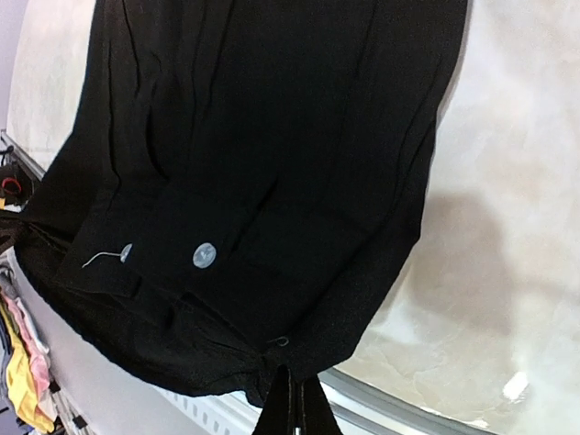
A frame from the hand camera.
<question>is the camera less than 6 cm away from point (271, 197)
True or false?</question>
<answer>False.</answer>
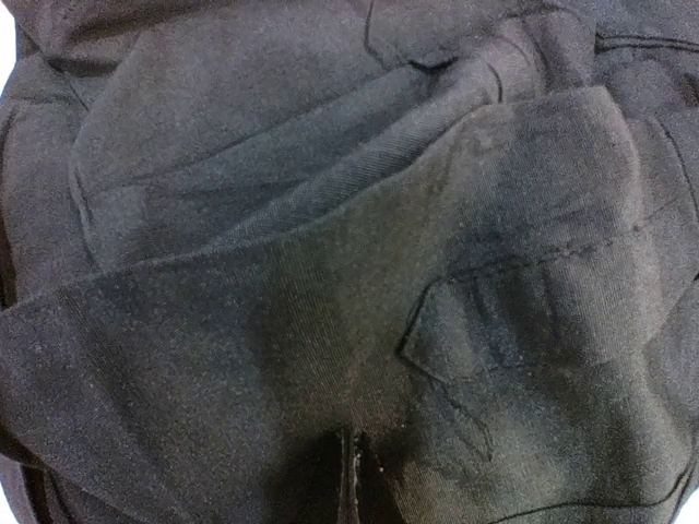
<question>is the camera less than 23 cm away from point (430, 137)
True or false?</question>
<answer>True.</answer>
